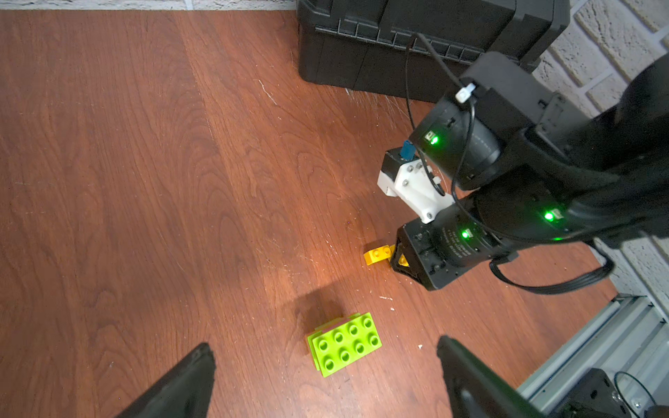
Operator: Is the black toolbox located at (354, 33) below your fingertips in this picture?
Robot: no
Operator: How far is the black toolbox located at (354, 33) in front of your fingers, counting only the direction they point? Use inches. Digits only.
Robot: 13.3
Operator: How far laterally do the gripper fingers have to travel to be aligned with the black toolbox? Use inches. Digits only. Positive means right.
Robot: 1.4
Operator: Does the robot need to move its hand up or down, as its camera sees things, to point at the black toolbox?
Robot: up
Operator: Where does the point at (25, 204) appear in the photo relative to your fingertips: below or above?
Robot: above
